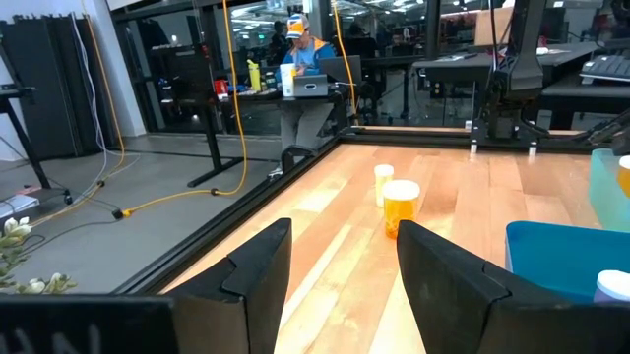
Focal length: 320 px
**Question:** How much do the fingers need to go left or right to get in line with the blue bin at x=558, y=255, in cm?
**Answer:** 21.3 cm right

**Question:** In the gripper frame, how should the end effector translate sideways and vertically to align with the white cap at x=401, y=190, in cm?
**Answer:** 9.1 cm right and 8.9 cm down

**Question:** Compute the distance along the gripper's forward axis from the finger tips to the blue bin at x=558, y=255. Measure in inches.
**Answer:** 6.1 in

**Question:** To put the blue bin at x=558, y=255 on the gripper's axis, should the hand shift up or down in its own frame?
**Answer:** Down

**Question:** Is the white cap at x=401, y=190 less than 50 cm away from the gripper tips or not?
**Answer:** Yep

